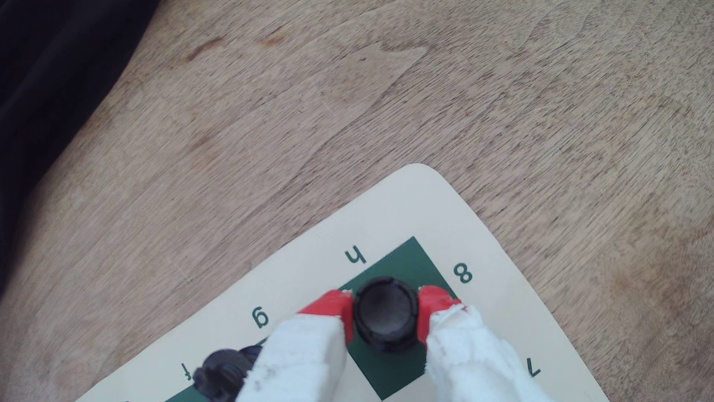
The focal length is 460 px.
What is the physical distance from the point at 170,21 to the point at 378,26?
0.372ft

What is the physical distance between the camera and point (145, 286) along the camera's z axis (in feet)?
0.512

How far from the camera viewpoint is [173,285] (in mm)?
154

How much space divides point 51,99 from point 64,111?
1.1 centimetres

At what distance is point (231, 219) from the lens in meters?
0.158

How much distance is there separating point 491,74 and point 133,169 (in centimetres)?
15.2

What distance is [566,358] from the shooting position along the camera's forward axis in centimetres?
12.7

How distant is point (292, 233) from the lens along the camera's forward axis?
0.153 m

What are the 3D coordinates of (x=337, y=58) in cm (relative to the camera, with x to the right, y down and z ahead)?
(-1.5, -5.9, 17.1)

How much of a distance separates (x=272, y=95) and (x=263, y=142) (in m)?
0.021

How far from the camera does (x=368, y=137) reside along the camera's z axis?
15.9 centimetres

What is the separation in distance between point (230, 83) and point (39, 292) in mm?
146

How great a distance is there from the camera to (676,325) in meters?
0.123

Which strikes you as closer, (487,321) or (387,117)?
(487,321)

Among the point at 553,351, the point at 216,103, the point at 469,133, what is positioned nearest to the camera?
the point at 553,351

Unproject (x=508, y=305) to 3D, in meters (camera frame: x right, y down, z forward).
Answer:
(0.041, 0.029, 0.135)

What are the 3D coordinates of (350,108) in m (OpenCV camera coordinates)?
(-0.009, -0.037, 0.164)

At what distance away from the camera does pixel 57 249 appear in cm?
17.0

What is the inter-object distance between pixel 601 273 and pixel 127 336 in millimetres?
177

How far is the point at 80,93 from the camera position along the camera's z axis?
7.13 inches

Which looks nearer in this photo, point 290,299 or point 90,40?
point 290,299

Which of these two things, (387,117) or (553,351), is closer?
(553,351)

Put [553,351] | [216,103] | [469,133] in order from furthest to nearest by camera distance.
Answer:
[216,103]
[469,133]
[553,351]
